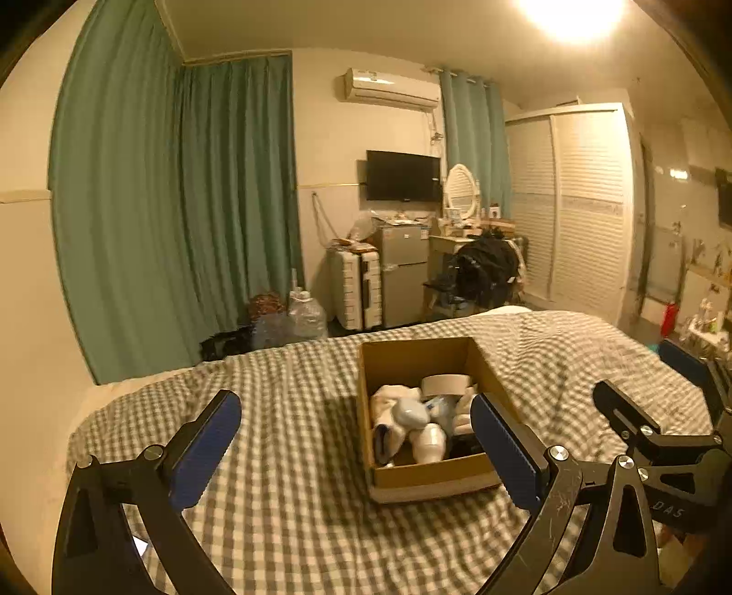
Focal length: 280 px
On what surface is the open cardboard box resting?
It is resting on a bed with a checked cover.
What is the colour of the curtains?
Bluish green
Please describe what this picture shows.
The picture shows a bedroom in which an open box of assorted items rests on a bed, with dark gripper jaws in the foreground and furniture and appliances along the far wall.
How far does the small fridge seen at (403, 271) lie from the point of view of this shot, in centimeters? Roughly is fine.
198 cm
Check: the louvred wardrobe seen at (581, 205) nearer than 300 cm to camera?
yes
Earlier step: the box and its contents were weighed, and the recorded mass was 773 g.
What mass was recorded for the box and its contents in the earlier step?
The recorded mass was 773 g.
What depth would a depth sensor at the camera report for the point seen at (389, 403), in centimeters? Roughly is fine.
36 cm
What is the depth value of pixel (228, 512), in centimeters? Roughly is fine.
18 cm
